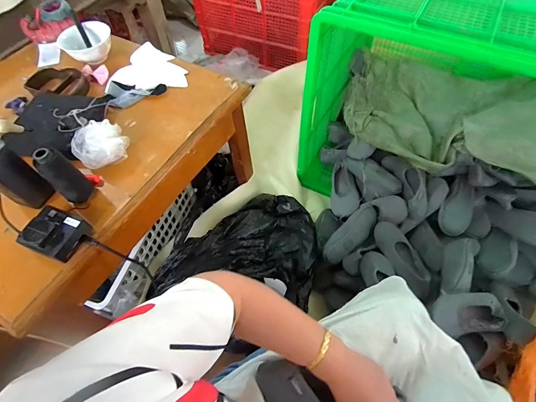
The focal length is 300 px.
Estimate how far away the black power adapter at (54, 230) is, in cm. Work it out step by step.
Edges: (16, 241), (92, 227)
Physical size ≈ 12.1 cm
Size in pixels = √((92 − 16)² + (241 − 227)²) = 77 px
Distance = focal length × physical size / size in pixels = 300 × 12.1 / 77 = 47.1 cm
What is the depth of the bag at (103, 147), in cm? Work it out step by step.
Edges: (70, 144), (129, 144)
Physical size ≈ 11.1 cm
Size in pixels = 129 − 70 = 59 px
Distance = focal length × physical size / size in pixels = 300 × 11.1 / 59 = 56.4 cm
